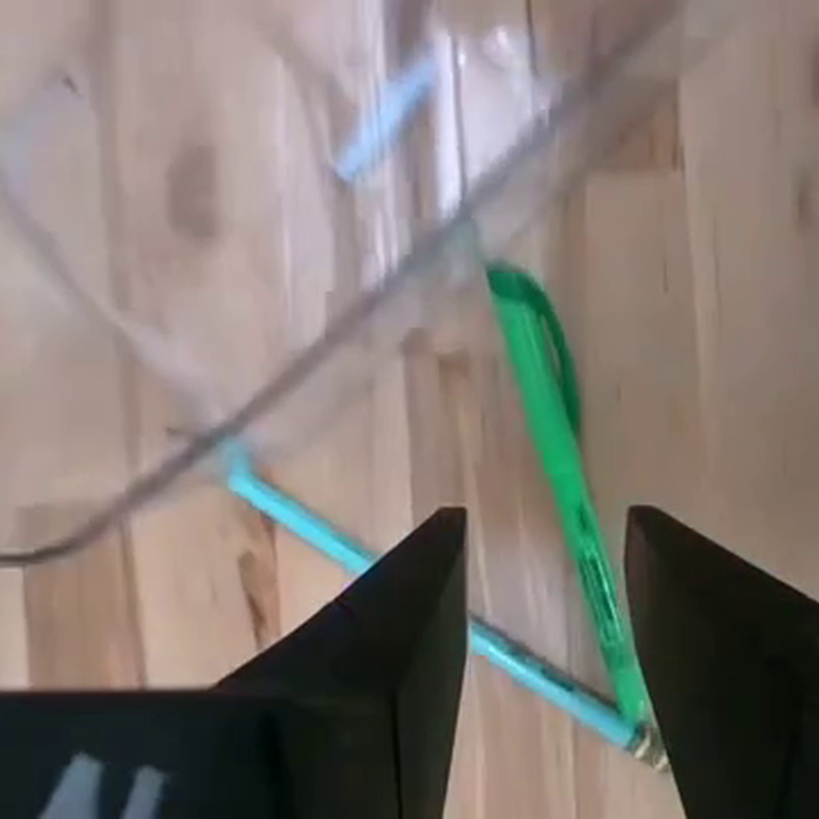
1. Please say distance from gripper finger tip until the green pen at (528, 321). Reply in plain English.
From the fingertips, the distance to the green pen at (528, 321) comes to 11.9 cm.
